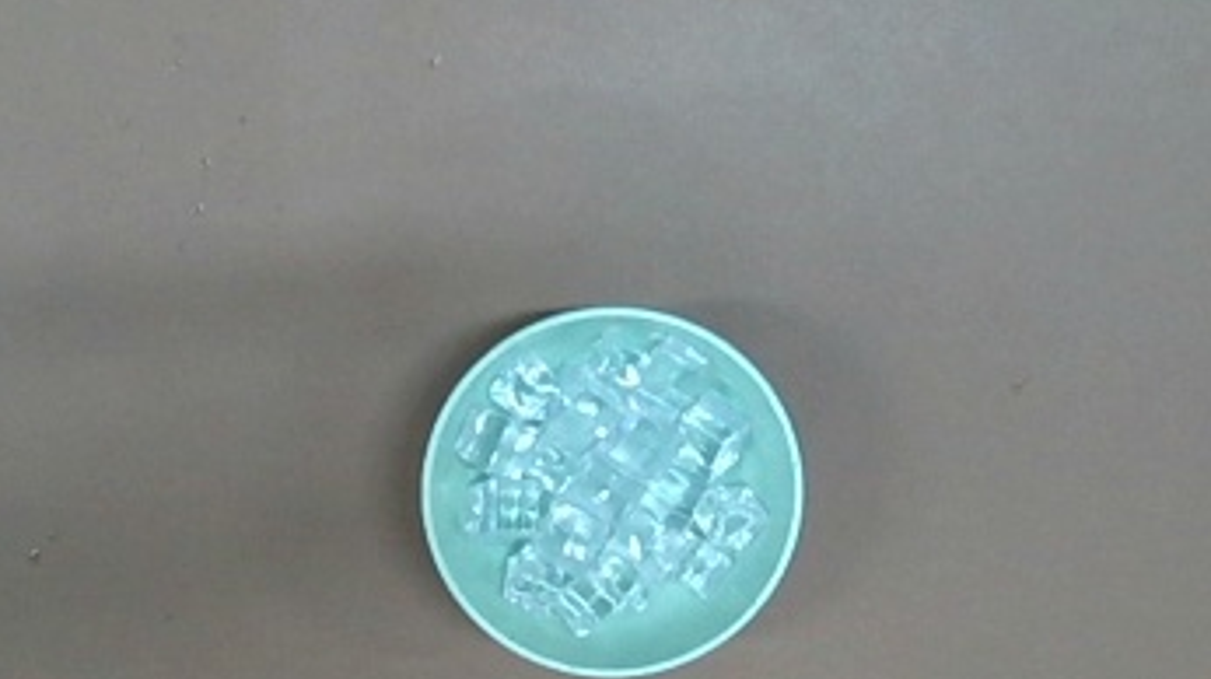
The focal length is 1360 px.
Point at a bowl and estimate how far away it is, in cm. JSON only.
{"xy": [785, 512], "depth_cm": 48.6}
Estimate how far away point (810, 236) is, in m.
0.515
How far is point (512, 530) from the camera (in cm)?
50.3
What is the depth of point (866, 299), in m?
0.519
